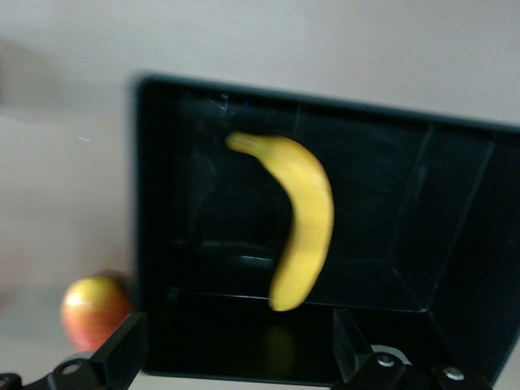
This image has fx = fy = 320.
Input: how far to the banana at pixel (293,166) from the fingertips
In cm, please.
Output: 14 cm
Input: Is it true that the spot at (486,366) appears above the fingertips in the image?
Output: No
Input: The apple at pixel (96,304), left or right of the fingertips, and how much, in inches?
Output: 6 in left
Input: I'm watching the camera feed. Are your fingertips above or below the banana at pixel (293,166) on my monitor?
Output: Below
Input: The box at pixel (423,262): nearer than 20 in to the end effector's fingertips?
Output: Yes
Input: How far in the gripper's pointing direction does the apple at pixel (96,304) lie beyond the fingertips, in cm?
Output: 14 cm
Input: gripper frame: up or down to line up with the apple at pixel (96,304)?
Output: Down
